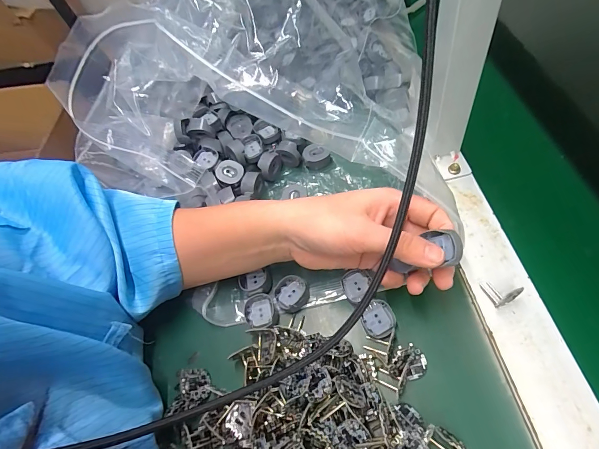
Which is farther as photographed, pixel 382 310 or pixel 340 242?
pixel 382 310

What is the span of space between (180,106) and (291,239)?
0.273 metres

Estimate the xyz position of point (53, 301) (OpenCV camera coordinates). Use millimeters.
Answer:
(-146, 46, 218)

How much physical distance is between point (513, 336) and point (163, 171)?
332 millimetres

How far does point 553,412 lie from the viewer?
0.682 ft

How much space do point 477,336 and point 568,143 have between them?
0.469m

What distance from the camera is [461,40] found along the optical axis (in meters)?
0.230

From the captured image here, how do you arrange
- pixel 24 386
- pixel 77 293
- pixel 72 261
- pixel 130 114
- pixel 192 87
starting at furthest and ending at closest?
pixel 192 87, pixel 130 114, pixel 72 261, pixel 77 293, pixel 24 386

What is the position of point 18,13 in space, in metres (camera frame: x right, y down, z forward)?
(-1.373, -1.041, 1.810)

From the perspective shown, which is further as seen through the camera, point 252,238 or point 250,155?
point 250,155

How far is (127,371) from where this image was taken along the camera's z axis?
23.8 cm

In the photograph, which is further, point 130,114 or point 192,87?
point 192,87

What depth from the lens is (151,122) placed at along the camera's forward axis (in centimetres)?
36.4

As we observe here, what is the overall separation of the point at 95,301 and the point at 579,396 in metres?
0.331

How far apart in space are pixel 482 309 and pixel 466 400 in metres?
0.067

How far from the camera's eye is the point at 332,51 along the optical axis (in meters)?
0.283

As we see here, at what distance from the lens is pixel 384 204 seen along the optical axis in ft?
0.751

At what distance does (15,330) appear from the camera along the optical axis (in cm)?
18.4

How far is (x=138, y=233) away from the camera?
27.6 centimetres

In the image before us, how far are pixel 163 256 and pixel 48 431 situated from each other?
11.9 centimetres

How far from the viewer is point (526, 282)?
253 millimetres

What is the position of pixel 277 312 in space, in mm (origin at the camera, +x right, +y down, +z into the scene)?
(-17, 73, 285)

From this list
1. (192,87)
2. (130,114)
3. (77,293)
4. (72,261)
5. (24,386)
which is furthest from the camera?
(192,87)
